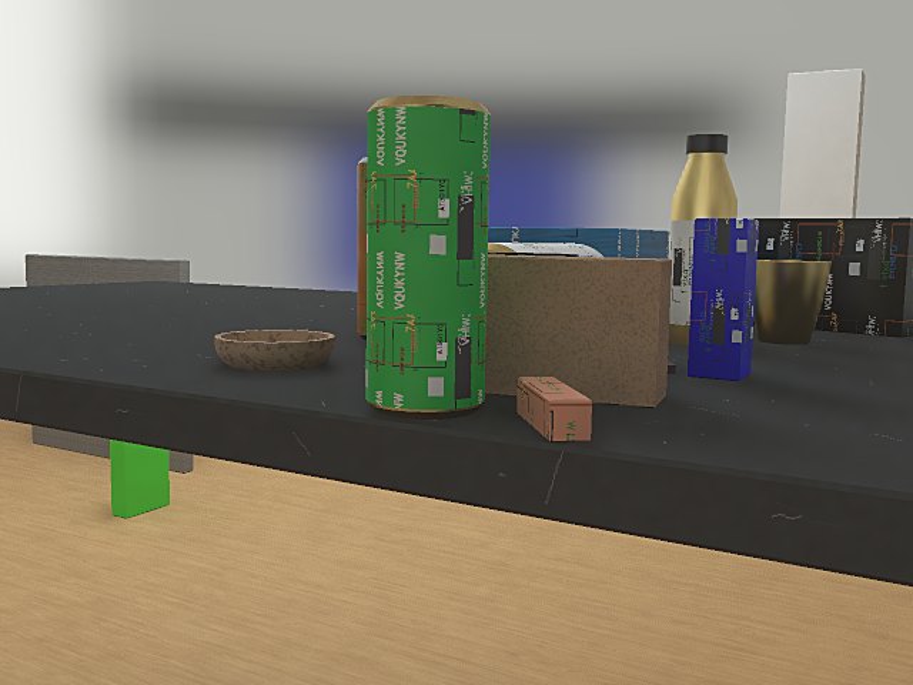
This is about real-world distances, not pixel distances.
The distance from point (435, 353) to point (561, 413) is 0.06 metres.
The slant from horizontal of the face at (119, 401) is 90 degrees.
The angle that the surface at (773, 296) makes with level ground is 79 degrees.
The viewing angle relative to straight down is 83 degrees.
